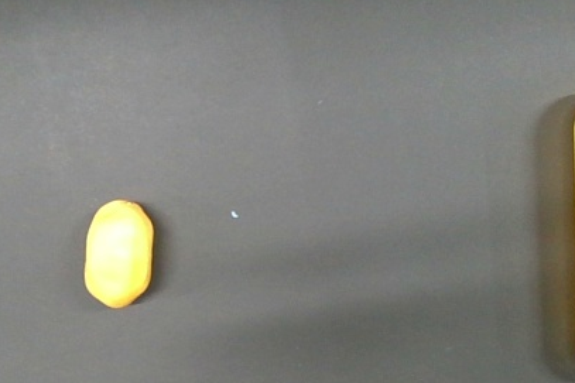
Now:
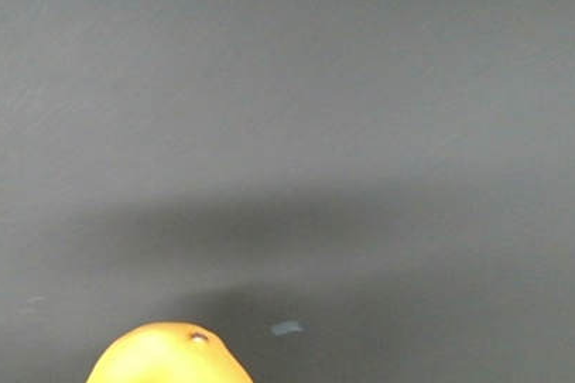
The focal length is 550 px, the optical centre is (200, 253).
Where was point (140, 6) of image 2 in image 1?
[146, 35]
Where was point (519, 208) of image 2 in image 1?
[375, 134]
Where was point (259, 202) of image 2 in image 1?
[216, 137]
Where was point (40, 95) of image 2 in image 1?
[97, 85]
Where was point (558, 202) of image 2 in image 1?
[401, 130]
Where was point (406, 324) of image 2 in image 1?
[310, 207]
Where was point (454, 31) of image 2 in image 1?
[323, 34]
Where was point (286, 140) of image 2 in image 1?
[229, 101]
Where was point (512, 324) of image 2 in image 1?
[379, 206]
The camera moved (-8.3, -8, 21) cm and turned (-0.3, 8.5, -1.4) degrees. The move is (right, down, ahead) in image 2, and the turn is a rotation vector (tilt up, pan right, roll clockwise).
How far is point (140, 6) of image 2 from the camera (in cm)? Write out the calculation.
In image 1: (146, 35)
Lens distortion: small
With the camera's turn undone = (146, 35) rotated by (0.3, -8.5, 1.4) degrees = (67, 24)
Shift in x = 67 - 140 = -73 px
Pixels from centre = 67 - 200 = -133 px
Depth = (focal length * move right - pixels from centre * move ahead) / shift = (550 * (-8.3) - (-133) * 21) / (-73) = (-4565 - (-2793)) / (-73) = -1772 / (-73) = 24.3 cm
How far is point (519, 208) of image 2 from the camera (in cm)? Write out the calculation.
In image 1: (375, 134)
Lens distortion: small
With the camera's turn undone = (375, 134) rotated by (0.3, -8.5, 1.4) degrees = (291, 138)
Shift in x = 291 - 519 = -228 px
Pixels from centre = 291 - 200 = 91 px
Depth = (focal length * move right - pixels from centre * move ahead) / shift = (550 * (-8.3) - 91 * 21) / (-228) = (-4565 - 1911) / (-228) = -6476 / (-228) = 28.4 cm
